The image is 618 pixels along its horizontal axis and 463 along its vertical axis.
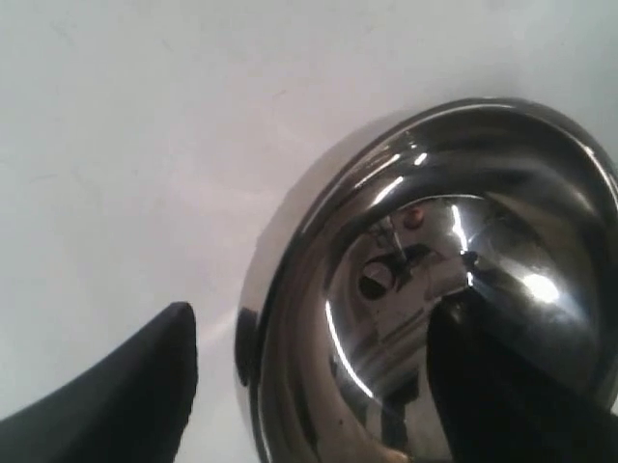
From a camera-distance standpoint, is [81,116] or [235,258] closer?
[81,116]

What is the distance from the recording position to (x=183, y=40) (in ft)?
0.455

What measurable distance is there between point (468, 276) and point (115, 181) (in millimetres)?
105

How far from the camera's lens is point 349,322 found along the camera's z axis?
12.8cm

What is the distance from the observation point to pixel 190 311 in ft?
0.360

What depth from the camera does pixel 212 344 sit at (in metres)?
0.153

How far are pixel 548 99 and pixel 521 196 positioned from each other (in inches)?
3.27

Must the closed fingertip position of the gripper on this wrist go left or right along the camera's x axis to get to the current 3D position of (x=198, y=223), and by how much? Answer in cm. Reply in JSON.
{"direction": "left", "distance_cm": 3.5}

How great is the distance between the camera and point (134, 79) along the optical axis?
0.442 feet

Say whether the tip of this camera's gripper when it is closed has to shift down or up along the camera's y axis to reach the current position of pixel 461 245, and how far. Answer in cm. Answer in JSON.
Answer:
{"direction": "up", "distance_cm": 2.2}

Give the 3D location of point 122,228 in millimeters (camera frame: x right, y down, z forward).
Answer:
(-54, 5, 138)

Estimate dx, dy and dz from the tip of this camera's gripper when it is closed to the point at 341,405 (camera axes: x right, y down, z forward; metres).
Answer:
(0.007, 0.019, 0.006)

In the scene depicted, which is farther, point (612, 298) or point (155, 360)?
point (612, 298)

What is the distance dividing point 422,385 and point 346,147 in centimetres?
7.9

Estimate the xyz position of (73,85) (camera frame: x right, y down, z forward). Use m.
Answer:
(-0.063, -0.034, 0.129)

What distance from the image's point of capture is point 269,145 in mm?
152

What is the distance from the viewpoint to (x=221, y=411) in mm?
157

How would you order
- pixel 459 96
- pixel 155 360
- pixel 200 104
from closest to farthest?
pixel 155 360
pixel 200 104
pixel 459 96

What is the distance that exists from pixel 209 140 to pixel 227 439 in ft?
0.322

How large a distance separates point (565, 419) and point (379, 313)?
0.212 feet

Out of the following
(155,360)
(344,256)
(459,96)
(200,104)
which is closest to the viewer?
(155,360)

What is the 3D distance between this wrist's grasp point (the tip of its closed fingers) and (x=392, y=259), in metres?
0.030

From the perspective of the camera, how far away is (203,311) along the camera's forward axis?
0.150 meters

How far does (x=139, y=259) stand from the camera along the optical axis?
0.141 metres

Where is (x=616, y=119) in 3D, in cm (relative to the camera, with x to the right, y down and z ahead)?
(13.5, -4.0, 21.0)
